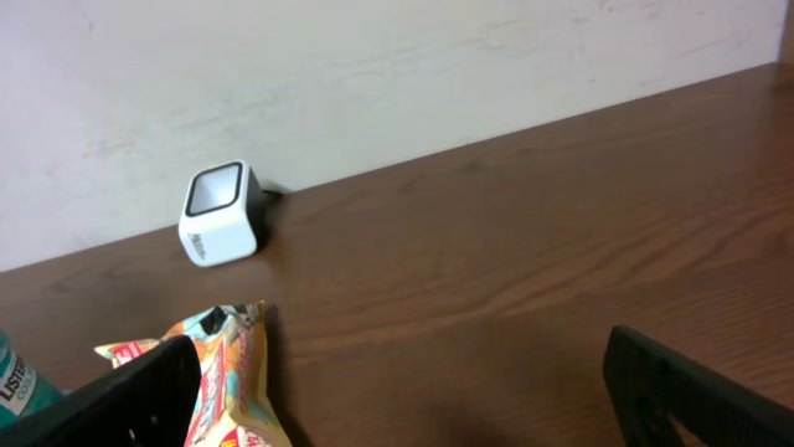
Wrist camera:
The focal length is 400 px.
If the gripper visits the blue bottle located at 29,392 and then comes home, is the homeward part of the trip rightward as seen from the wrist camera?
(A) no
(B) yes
(B)
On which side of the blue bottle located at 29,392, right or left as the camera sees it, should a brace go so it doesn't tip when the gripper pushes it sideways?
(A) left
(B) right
(A)
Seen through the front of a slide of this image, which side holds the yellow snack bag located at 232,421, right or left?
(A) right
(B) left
(B)
